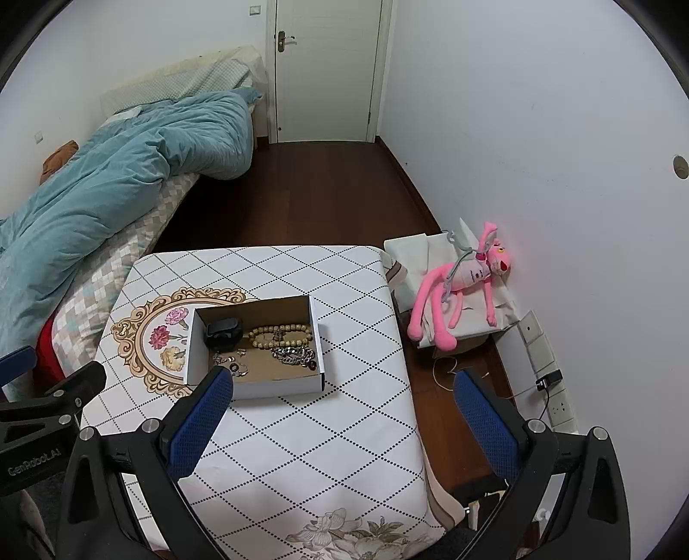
How much more remote from the camera is the spot at pixel x=328, y=125 than the spot at pixel x=439, y=503? Tell me briefly.
Answer:
Looks like 165.7 cm.
Going by depth from the camera, is the spot at pixel x=278, y=497 the nearer one relative to the spot at pixel x=423, y=321? Answer yes or no.
Answer:
Yes.
Has the spot at pixel x=265, y=159 got more than 400 cm of space between it and the camera? Answer yes or no.
Answer:
No.
